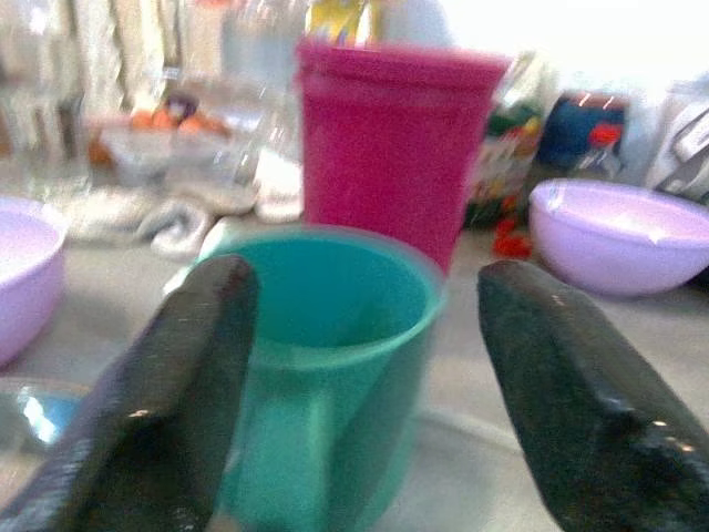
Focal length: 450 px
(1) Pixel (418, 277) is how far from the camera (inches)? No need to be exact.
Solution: ~6 in
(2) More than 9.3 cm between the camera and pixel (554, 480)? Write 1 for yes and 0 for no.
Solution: 0
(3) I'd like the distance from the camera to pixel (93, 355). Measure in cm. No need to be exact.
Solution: ~24 cm
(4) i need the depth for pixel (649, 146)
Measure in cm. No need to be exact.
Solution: ~44 cm
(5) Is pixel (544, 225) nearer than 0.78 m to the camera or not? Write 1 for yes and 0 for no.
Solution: 1
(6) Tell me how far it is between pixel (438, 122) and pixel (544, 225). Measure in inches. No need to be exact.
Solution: ~8 in
